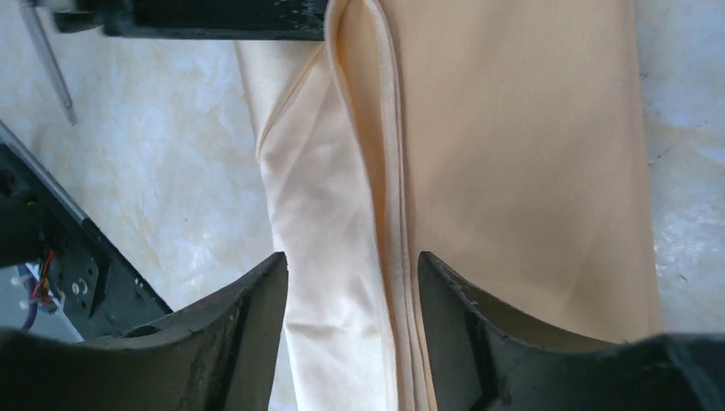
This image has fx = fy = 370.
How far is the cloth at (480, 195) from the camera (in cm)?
15.9
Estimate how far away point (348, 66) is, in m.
0.167
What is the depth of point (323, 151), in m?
0.180
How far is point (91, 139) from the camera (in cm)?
29.4
